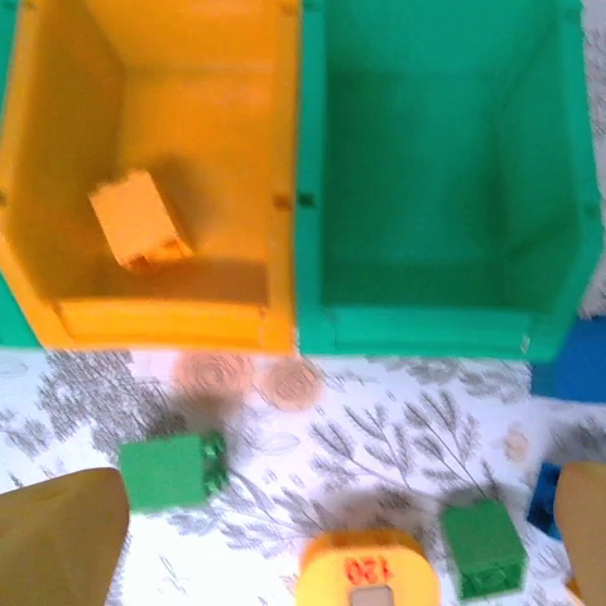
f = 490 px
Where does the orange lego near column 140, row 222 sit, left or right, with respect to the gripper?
Left
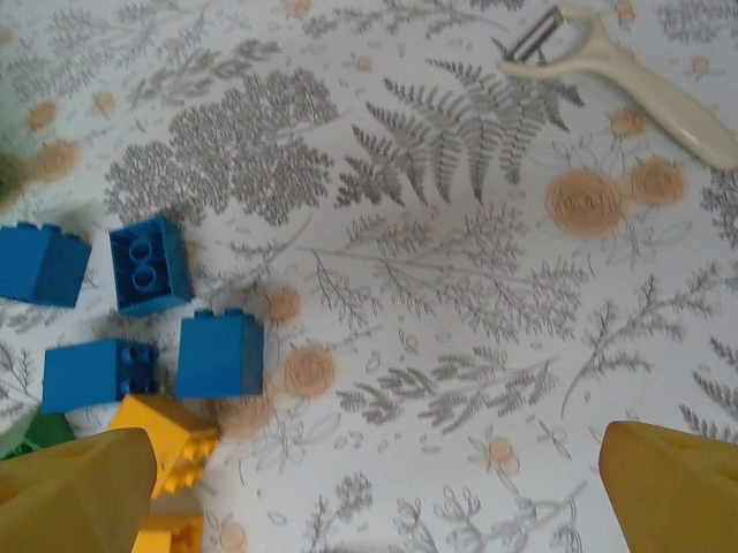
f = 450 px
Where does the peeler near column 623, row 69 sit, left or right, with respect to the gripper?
Right
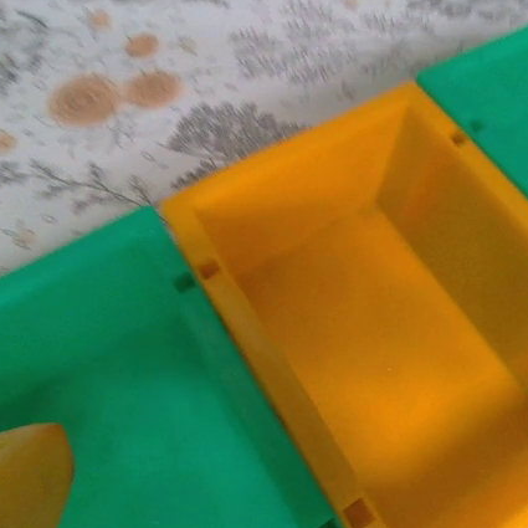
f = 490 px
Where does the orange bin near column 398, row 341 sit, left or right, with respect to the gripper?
Right
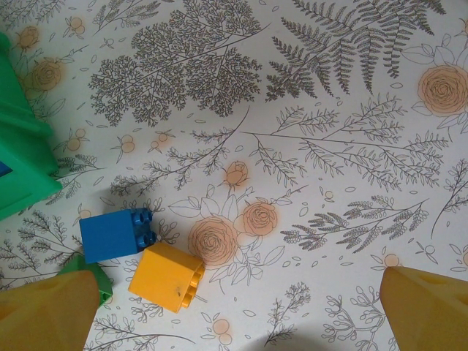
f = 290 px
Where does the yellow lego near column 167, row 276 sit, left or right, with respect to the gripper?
Left
